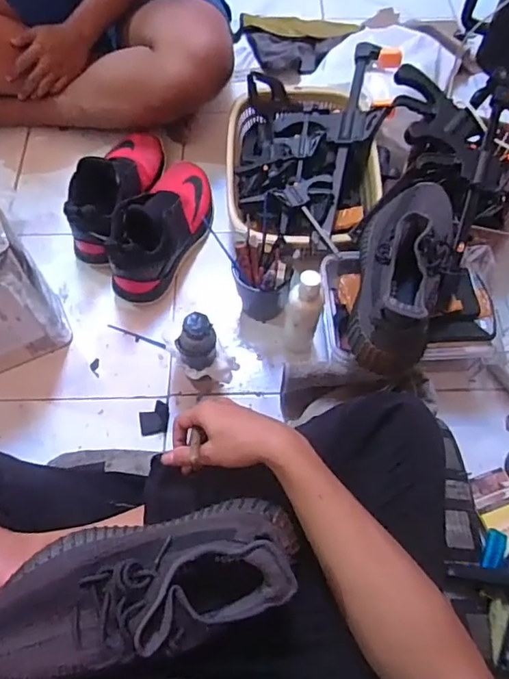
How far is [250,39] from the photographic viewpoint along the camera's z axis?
1.098 metres

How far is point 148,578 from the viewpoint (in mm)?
455

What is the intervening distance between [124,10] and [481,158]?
2.176 ft

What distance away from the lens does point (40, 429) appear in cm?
72.9

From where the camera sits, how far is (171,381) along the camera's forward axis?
76.6cm

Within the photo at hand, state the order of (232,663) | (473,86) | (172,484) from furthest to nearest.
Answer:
(473,86) > (172,484) > (232,663)

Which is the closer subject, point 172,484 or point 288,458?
point 288,458

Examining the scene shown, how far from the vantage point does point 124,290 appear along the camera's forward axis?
0.786 metres

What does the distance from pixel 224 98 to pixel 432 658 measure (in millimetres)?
991

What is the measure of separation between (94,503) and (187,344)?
21.3cm

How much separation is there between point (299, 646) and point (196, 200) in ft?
2.167

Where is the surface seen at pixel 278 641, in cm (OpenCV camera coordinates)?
(2.1, 27.3, 46.6)

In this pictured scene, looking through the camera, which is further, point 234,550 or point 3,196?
point 3,196

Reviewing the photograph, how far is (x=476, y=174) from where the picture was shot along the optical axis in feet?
2.564

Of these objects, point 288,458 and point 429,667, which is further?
point 288,458

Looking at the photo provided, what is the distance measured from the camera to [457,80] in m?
1.033

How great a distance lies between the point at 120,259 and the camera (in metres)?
0.747

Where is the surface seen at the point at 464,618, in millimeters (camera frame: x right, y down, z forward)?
(236, 313, 576)

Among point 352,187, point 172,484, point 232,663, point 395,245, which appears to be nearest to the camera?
point 232,663

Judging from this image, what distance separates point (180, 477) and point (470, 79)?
94.7 cm

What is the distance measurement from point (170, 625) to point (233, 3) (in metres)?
1.216

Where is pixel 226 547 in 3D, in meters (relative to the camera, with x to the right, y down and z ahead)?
(-0.025, 0.181, 0.447)

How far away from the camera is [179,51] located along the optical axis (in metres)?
0.812
